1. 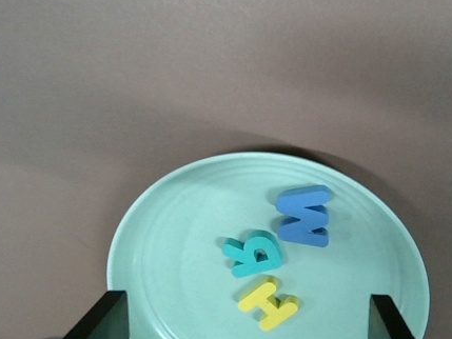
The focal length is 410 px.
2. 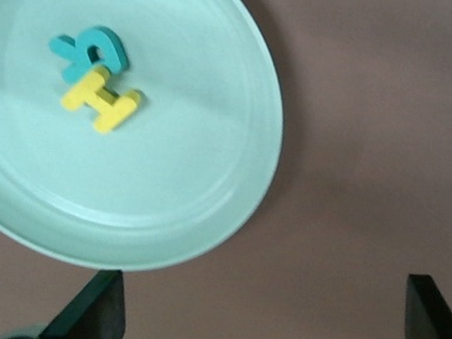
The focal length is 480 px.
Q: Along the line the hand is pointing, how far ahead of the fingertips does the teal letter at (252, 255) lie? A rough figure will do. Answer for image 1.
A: Roughly 4 in.
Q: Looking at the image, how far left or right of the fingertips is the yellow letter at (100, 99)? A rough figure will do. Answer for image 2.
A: Left: 4 in.
